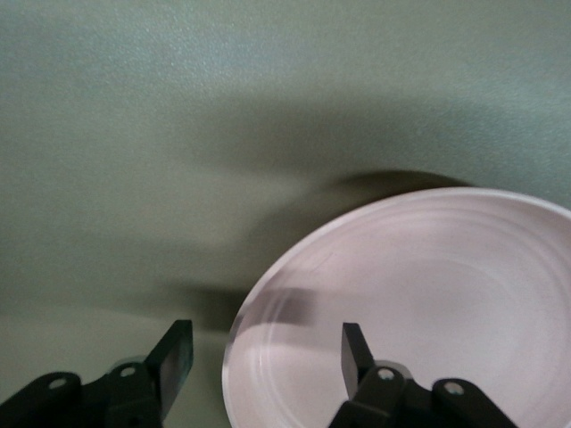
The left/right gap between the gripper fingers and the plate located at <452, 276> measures 9.0 cm to the right.
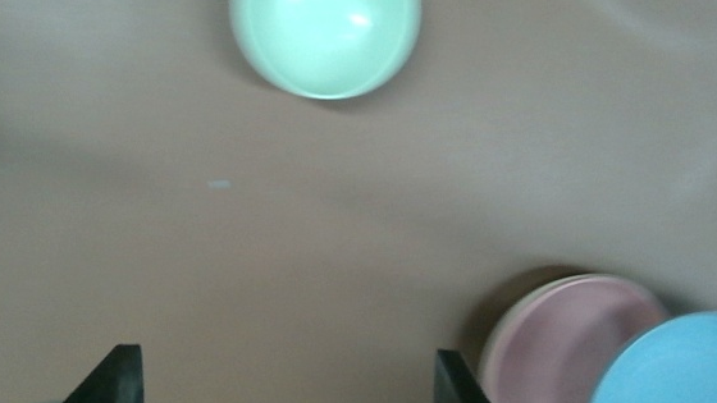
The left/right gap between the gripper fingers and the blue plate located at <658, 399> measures 31.5 cm to the right.
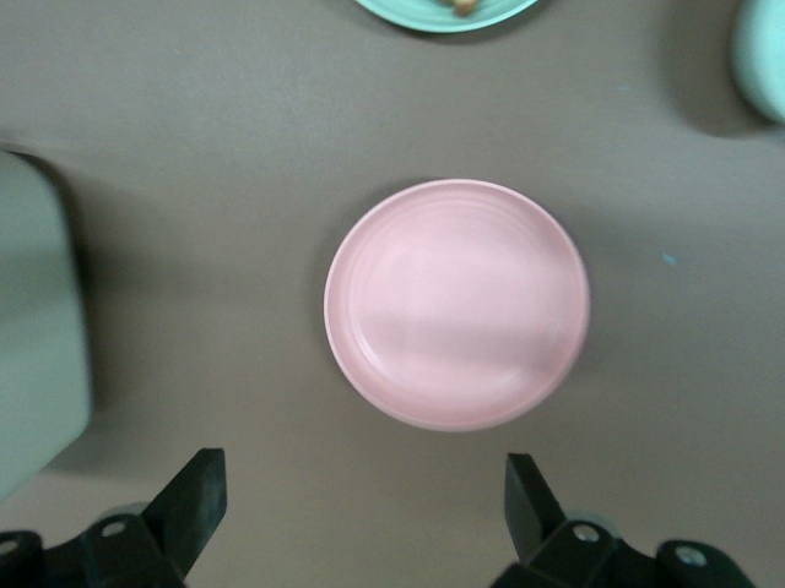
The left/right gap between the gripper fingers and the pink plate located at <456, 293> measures 5.8 cm to the right.
